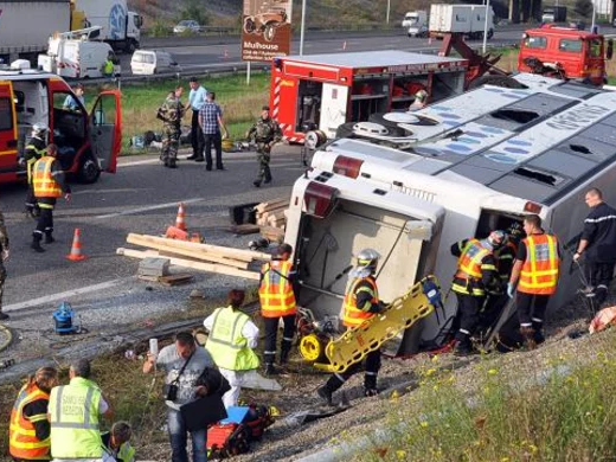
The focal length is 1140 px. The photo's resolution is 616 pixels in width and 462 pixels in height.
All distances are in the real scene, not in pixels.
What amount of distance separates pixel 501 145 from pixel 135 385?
5.64 meters

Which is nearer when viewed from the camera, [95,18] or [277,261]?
[277,261]

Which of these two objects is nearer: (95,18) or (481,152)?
(481,152)

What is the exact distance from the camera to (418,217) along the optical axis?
12.0 metres

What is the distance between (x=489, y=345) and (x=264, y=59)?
2100 cm

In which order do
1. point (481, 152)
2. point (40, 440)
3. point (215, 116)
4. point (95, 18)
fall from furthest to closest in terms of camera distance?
1. point (95, 18)
2. point (215, 116)
3. point (481, 152)
4. point (40, 440)

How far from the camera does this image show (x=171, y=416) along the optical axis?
9.19m

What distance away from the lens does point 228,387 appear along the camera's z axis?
9366 millimetres

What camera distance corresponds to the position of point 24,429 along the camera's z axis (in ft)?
28.2

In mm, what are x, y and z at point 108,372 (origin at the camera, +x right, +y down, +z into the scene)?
(-2071, 1469, 11895)

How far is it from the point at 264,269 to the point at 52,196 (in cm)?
484

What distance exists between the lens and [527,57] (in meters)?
32.9

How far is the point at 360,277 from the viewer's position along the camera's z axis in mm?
11273

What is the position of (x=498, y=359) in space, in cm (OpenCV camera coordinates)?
(165, 112, 990)

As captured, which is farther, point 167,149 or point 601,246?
point 167,149

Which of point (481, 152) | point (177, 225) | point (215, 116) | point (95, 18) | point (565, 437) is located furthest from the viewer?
point (95, 18)

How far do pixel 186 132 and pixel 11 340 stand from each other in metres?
13.4

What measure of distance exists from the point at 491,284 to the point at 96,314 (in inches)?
185

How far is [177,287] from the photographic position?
1497 cm

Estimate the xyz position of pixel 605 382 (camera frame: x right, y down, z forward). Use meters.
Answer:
(1.85, 0.94, 7.05)

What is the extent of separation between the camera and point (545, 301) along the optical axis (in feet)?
40.4

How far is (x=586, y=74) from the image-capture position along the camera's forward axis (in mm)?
32256

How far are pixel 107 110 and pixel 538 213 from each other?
849 inches
